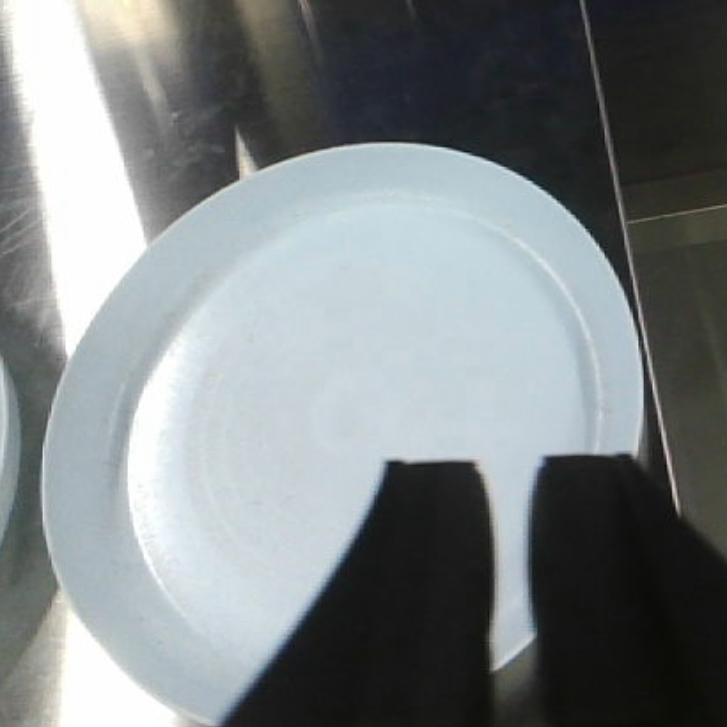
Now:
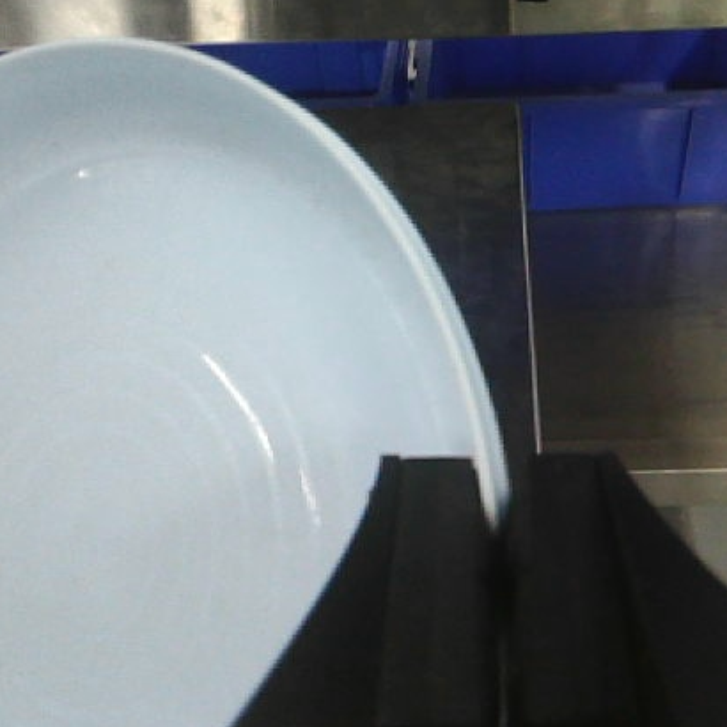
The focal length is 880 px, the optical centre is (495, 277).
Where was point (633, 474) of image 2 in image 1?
[718, 209]
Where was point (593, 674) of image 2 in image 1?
on the gripper
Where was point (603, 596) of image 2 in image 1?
on the gripper
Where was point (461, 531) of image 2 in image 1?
on the gripper
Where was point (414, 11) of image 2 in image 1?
out of view
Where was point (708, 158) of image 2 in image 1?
out of view
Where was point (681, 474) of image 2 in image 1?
out of view
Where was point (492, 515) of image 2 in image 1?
on the gripper
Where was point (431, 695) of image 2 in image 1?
on the gripper
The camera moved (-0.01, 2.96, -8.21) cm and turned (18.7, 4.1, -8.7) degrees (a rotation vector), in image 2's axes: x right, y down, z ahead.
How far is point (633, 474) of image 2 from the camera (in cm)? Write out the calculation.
In image 1: (718, 209)
Lens distortion: small
With the camera's turn undone = (718, 209) rotated by (-18.7, -4.1, 8.7) degrees = (644, 530)
Shift in y = 530 − 474 = 56 px
Pixels from centre = 530 − 277 = 253 px
Depth = (focal length × move down − pixels from centre × move ahead) ÷ shift = (880 × 2.96 − 253 × (-8.21)) ÷ 56 = (2604.8 − (-2077.13)) ÷ 56 = 4681.93 ÷ 56 = 83.6 cm
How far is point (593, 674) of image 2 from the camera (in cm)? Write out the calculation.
In image 1: it moves with the camera, so can't triangulate
Depth by eye ≈ 8.0 cm
